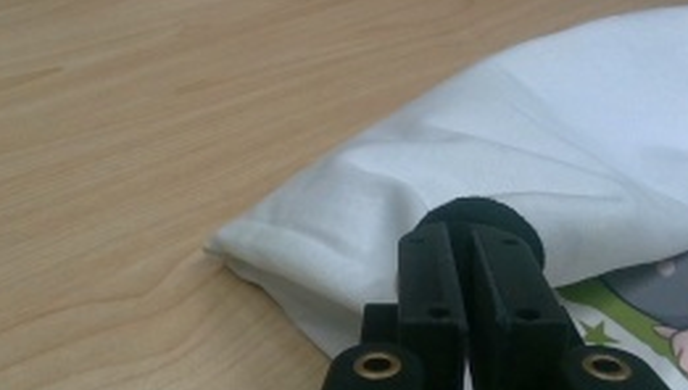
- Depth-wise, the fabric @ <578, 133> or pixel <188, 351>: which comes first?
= pixel <188, 351>
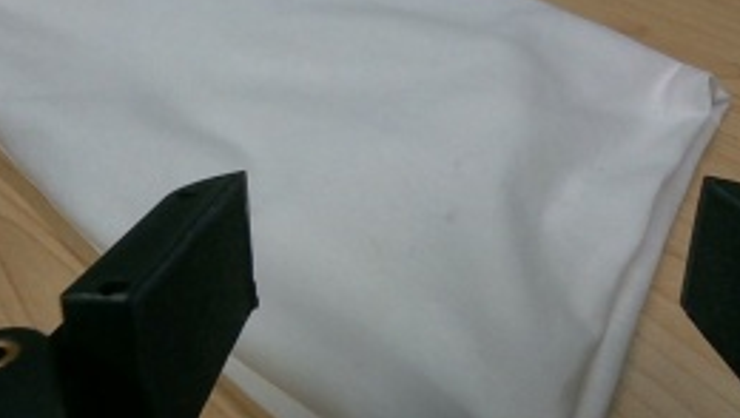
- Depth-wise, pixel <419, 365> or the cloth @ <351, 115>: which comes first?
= pixel <419, 365>
